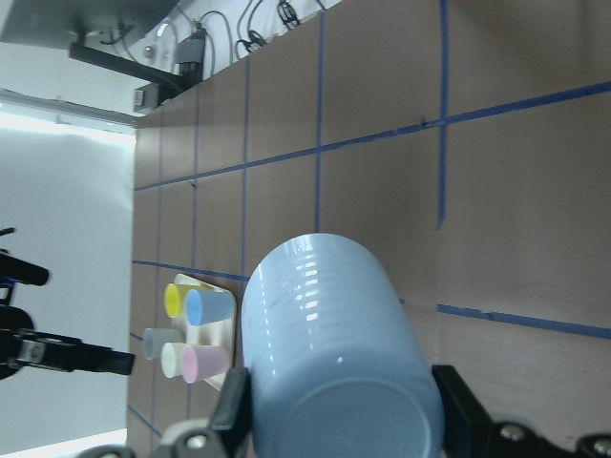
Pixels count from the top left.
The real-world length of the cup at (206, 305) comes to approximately 10.0 centimeters.
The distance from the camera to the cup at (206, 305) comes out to 90.1 centimeters.
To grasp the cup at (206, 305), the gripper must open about 6.2 centimeters.
